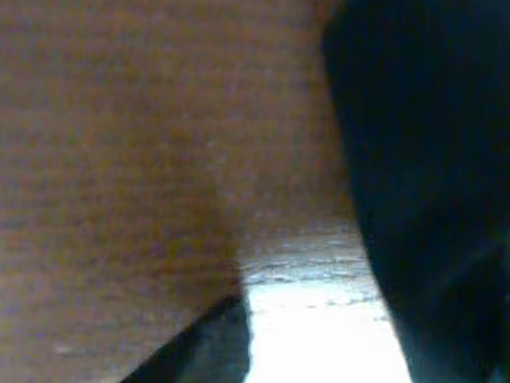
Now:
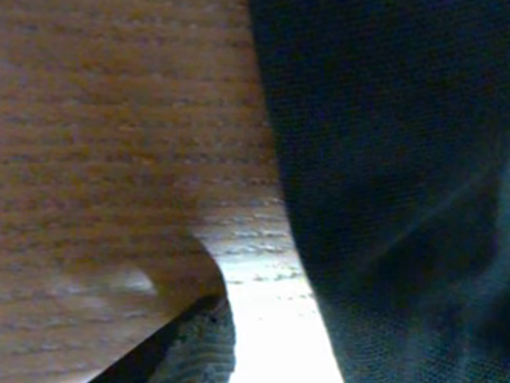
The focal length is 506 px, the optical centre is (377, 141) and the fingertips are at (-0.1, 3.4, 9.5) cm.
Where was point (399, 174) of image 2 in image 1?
[469, 201]
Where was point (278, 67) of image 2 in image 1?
[348, 104]
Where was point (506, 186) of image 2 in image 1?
out of view
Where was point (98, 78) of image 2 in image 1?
[186, 122]
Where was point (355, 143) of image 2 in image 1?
[429, 173]
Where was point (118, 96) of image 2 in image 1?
[204, 138]
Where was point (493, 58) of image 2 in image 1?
out of view
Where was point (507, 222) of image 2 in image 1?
out of view
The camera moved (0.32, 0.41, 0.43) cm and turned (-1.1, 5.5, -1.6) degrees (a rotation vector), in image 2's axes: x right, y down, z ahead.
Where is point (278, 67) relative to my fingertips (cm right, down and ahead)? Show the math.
Match in image 1: (348, 104)
Lens distortion: small
Corrected for the turn = (348, 104) rotated by (1.1, -5.5, 1.6) degrees = (300, 92)
Parallax in y = 92 - 67 = 25 px
Pixels from centre = 92 - 141 = -49 px
Depth = (focal length · move down - pixels from centre · move ahead) / parallax = (506 · 0.41 - (-49) · 0.43) / 25 = (207.46 - (-21.07)) / 25 = 228.53 / 25 = 9.1 cm
Right of the camera = (x - centre x) · depth / focal length = (278 - 377) · 9.1 / 506 = -1.8 cm
Down from the camera = (y - centre y) · depth / focal length = (67 - 141) · 9.1 / 506 = -1.3 cm
From the fingertips = (right, down, depth) - fingertips = (-1.8, -1.3, 9.1) - (-0.1, 3.4, 9.5) = (-1.7, -4.7, -0.4) cm
Would closing now pinch that exact spot? no
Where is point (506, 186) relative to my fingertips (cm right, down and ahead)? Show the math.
Match in image 1: out of view, so can't triangulate
Depth ≈ 10.8 cm
Right of the camera = (x - centre x) · depth / focal length = (506 - 377) · 10.8 / 506 = 2.8 cm
Down from the camera = (y - centre y) · depth / focal length = (186 - 141) · 10.8 / 506 = 1.0 cm
From the fingertips = (right, down, depth) - fingertips = (2.8, 1.0, 10.8) - (-0.1, 3.4, 9.5) = (2.9, -2.4, 1.3) cm
Would closing now pinch that exact spot? no
